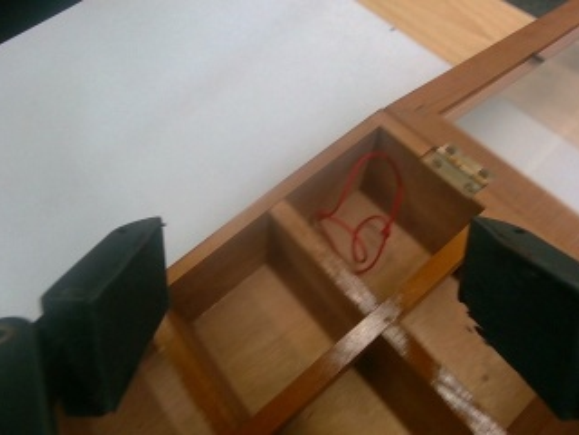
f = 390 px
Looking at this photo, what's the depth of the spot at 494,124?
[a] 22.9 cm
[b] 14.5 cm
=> a
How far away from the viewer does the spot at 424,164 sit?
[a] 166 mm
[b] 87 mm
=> a
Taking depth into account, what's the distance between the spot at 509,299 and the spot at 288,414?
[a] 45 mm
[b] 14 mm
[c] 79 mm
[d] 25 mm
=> c
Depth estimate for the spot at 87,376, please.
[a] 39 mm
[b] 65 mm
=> b
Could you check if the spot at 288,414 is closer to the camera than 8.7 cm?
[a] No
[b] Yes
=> a
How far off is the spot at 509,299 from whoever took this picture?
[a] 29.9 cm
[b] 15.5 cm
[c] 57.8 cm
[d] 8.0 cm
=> d
